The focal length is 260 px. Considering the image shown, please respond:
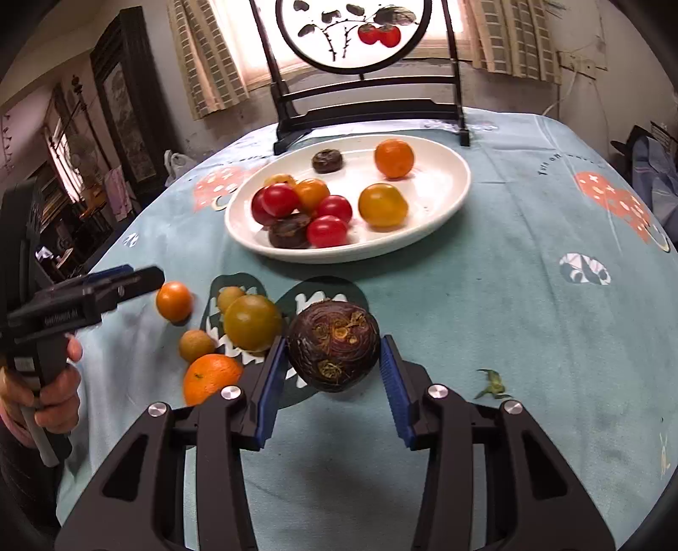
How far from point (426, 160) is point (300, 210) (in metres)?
0.168

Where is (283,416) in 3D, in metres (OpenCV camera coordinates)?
(-0.030, 0.081, 0.134)

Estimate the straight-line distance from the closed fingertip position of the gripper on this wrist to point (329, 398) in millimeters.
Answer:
34

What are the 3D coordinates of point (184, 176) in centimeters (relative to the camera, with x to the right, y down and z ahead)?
(-35.4, -23.5, 50.4)

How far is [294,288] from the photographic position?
20.1 centimetres

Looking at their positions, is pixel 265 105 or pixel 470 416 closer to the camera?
pixel 470 416

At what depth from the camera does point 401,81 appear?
1.157 ft

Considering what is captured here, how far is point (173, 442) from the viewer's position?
57mm

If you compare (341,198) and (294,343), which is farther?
(341,198)

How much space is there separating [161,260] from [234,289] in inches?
7.04

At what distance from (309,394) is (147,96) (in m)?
1.778

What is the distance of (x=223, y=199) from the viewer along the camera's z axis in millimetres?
353

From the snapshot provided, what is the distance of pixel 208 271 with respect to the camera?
0.241 meters

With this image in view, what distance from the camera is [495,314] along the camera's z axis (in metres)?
0.144

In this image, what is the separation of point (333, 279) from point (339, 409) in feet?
0.321

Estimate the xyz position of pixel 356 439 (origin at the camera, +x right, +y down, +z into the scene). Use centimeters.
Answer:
(1.1, 8.5, 11.7)

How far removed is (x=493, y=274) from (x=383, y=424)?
12.9cm

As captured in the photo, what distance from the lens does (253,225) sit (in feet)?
0.847

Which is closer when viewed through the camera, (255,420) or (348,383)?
(255,420)

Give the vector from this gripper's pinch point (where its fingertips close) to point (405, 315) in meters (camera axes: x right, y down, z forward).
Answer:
(0.044, -0.011, 0.035)

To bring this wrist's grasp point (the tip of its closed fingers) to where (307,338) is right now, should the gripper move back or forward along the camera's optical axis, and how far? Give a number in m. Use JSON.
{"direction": "back", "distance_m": 0.019}

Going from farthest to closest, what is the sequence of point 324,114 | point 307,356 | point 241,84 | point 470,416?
point 241,84, point 324,114, point 307,356, point 470,416

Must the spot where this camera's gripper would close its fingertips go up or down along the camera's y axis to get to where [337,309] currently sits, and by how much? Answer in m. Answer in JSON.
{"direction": "up", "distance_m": 0.021}

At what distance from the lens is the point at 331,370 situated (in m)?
0.105

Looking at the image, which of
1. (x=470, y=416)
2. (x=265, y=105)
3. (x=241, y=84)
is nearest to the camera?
(x=470, y=416)

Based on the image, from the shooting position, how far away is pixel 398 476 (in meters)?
0.098

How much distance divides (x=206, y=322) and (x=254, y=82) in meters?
1.264
